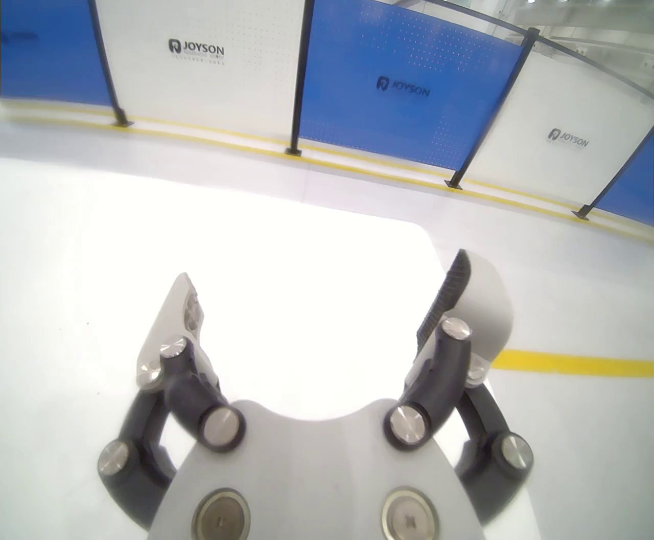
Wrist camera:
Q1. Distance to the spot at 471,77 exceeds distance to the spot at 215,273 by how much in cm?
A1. 137

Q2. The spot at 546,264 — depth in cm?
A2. 160

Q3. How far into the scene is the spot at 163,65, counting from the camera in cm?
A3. 175

